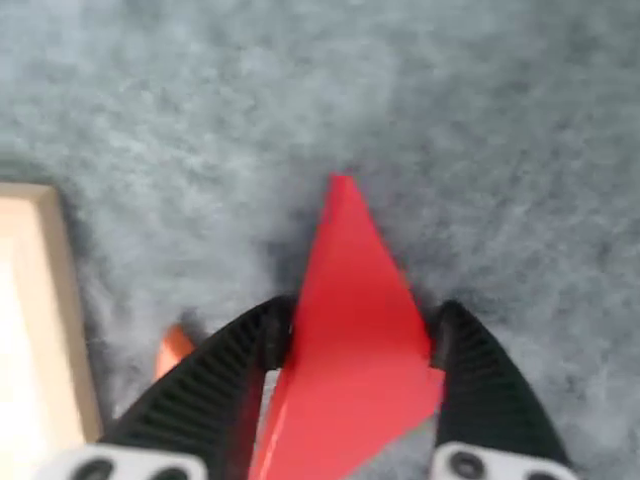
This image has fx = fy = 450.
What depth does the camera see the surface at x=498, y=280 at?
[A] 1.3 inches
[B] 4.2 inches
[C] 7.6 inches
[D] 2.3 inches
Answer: B
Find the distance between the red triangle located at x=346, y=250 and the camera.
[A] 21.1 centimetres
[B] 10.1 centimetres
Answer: B
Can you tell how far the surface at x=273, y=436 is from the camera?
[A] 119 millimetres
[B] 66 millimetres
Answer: A
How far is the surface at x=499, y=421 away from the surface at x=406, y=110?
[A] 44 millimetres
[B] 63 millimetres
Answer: B
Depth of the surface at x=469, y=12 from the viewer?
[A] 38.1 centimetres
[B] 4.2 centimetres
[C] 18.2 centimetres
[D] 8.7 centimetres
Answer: D
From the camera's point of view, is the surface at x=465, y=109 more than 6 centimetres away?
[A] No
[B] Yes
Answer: B
